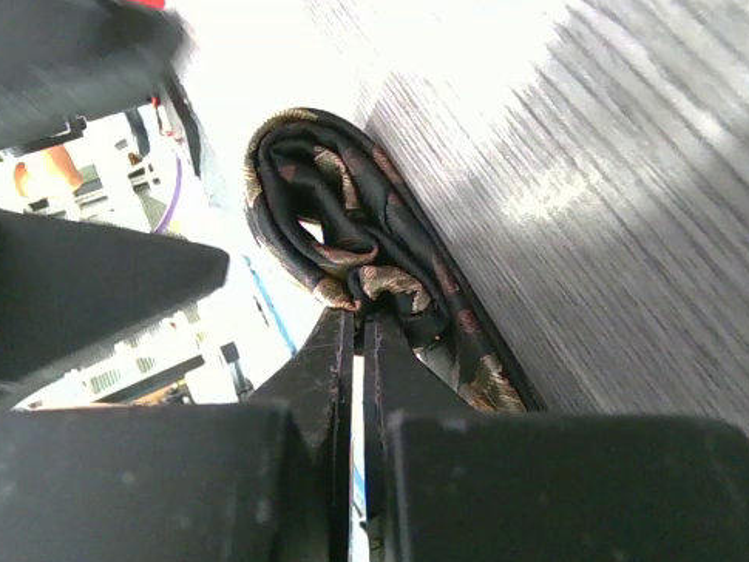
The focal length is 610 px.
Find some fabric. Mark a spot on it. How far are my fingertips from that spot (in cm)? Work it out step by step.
Where the fingertips would meet: pixel (364, 317), depth ≈ 14.9 cm
Fabric: pixel (314, 169), depth ≈ 14.8 cm
Ahead = object depth − fingertip depth = 14.8 − 14.9 = -0.1 cm
Right of the fingertips ≈ -1.2 cm
Down from the fingertips ≈ -3.6 cm
Straight-line distance = √(ahead² + right² + down²) = √((-0.1)² + (-1.2)² + (-3.6)²) = 3.8 cm
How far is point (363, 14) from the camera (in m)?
0.130
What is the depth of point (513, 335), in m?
0.125
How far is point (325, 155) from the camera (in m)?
0.148
